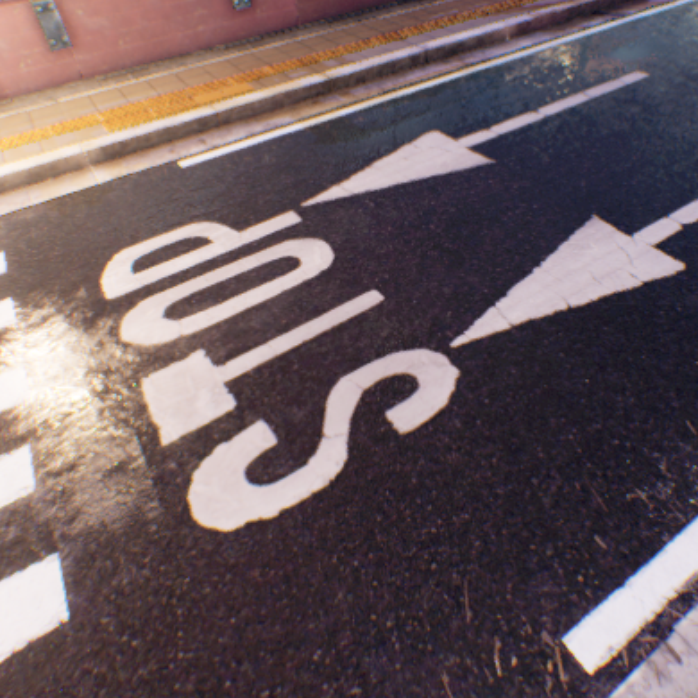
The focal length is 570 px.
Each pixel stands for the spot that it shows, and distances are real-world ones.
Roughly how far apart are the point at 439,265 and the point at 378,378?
111 cm

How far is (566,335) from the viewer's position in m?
3.42

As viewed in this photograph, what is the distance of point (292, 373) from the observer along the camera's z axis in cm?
351

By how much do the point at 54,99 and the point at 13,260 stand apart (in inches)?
123

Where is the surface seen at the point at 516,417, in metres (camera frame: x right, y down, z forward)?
(0.90, 0.35, 3.07)

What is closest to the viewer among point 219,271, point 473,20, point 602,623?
point 602,623

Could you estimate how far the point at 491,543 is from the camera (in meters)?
2.65

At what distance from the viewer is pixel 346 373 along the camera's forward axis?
3456mm

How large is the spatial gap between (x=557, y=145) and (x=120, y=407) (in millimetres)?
4253

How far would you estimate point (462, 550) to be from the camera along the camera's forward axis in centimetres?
265

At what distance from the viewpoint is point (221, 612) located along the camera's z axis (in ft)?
8.64

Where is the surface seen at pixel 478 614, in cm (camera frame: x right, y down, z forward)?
(54, 105, 246)

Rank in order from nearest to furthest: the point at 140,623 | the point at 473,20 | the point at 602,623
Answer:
1. the point at 602,623
2. the point at 140,623
3. the point at 473,20

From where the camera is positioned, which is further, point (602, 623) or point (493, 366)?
point (493, 366)

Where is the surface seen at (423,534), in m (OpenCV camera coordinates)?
(0.35, 0.82, 2.73)

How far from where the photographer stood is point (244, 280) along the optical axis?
4210mm

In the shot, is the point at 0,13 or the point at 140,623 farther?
the point at 0,13

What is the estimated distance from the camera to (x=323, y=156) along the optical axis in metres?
5.44

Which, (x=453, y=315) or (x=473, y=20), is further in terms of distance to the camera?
(x=473, y=20)

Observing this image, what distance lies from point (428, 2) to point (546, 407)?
7690mm

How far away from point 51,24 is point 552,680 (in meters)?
7.78

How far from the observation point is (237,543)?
284 centimetres

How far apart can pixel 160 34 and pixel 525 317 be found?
6349 mm
